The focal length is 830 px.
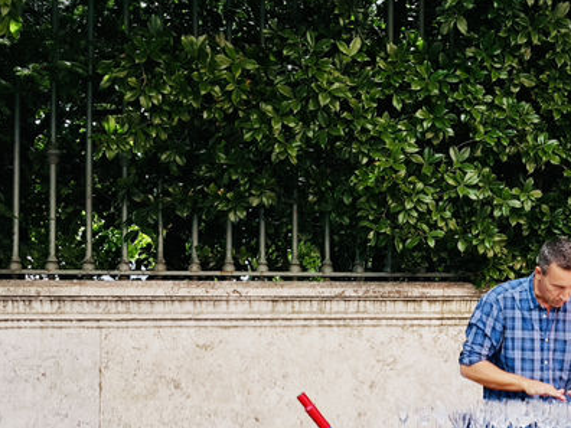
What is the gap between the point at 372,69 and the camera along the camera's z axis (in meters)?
4.97

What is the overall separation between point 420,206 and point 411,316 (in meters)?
0.70

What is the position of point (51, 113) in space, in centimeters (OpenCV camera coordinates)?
(-138, -59, 503)

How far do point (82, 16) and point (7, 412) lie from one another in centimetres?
241

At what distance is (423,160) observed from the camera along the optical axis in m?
4.87

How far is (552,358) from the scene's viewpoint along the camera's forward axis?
399 cm

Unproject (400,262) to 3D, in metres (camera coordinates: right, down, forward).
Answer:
(0.73, 0.31, 5.24)

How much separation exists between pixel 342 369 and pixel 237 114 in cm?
167

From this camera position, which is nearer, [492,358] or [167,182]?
[492,358]

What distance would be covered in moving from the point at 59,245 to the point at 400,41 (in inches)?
96.5

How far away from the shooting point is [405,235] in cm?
488

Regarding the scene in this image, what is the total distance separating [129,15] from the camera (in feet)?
16.9

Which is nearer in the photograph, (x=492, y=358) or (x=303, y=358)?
(x=492, y=358)

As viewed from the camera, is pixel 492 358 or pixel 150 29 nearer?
pixel 492 358

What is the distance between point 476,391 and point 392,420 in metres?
0.56

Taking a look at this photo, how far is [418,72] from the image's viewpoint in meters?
4.91

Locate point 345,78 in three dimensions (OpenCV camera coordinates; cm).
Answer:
(35, -79, 486)

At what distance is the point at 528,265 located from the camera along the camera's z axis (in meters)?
5.05

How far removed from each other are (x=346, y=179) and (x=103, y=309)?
1.62 m

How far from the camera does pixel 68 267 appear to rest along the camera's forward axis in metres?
5.02

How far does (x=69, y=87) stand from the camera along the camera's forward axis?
4972mm
